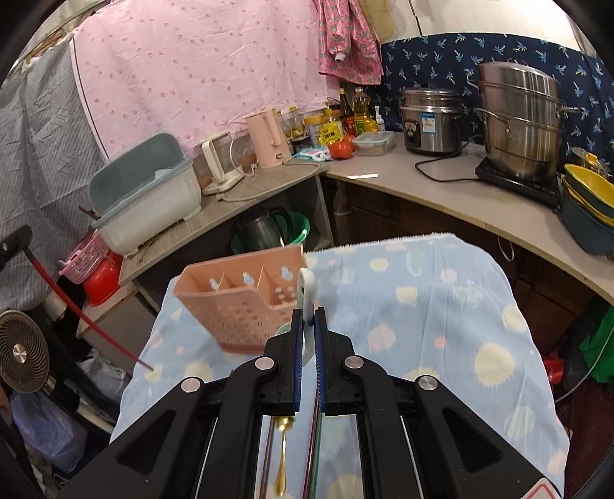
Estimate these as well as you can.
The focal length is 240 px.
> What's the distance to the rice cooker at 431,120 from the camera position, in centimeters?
Maybe 65.0 centimeters.
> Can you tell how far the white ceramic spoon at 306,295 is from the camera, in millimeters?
Estimated at 110 millimeters.
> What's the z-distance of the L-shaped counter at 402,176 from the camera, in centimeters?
That's 66.7 centimeters.
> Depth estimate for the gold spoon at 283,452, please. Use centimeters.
Looks like 22.3 centimeters.
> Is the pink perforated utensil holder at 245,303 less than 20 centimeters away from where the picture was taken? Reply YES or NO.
NO
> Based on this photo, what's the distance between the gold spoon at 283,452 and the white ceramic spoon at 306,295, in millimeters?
Looks like 254 millimeters.
